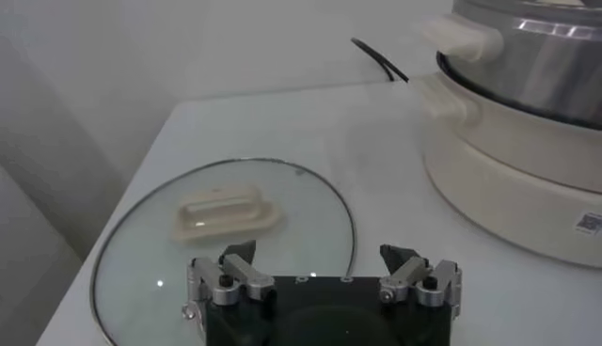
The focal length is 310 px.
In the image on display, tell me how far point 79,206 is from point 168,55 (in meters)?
0.489

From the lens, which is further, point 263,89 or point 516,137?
point 263,89

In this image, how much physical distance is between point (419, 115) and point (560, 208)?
301 millimetres

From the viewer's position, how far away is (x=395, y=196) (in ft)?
1.284

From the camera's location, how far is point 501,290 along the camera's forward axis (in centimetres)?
28.6

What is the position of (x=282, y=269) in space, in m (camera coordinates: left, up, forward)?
(0.020, -0.096, 0.314)

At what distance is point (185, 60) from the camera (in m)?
0.592

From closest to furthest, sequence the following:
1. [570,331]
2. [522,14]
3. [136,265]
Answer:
[522,14], [570,331], [136,265]

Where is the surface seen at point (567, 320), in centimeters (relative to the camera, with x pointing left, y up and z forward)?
(-22.7, -12.4, 26.2)

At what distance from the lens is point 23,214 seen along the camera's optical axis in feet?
1.887

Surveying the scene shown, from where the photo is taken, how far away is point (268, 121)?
0.554 m

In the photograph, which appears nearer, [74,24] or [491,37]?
[491,37]

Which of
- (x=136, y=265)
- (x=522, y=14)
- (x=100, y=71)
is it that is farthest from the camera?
(x=100, y=71)

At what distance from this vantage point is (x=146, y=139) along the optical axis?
2.248ft

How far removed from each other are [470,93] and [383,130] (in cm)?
22.8

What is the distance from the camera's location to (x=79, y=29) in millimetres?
543

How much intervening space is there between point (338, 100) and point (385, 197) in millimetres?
276

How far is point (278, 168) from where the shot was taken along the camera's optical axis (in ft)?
1.442

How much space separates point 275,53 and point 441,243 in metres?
0.455

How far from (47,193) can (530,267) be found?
96.6cm

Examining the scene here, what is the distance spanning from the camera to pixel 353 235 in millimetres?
340

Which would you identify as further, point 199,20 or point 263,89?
point 263,89

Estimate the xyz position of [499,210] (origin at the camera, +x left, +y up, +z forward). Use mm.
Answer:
(-198, -36, 308)
